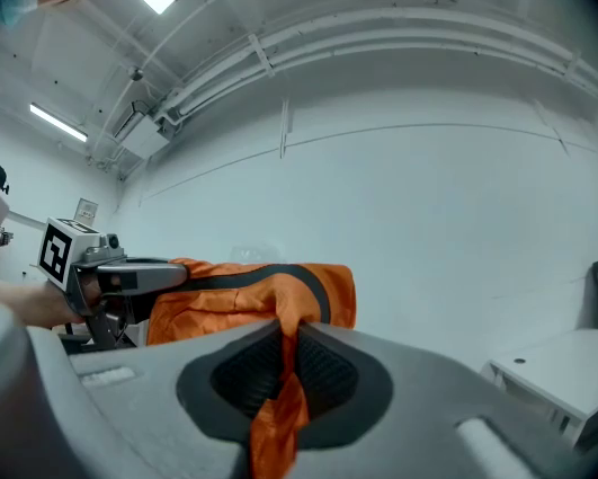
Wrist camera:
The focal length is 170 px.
Need to know the nearer one: point (255, 234) or point (394, 324).
Answer:
I'd say point (394, 324).
What is the distance between point (193, 237) and point (255, 234), measured point to point? [m] Roughly is fine.
Answer:
About 0.7 m, straight-line.
Camera distance of point (193, 237)? [m] Roughly is fine.
Answer:
Roughly 1.4 m.
Depth estimate for point (274, 244), please. [m] Roughly is fine.
Answer:
Point (274, 244) sits about 1.1 m away.
Guess how far point (297, 139) is from the lens. [m] Roughly is fine.
Answer:
About 1.2 m from the camera.
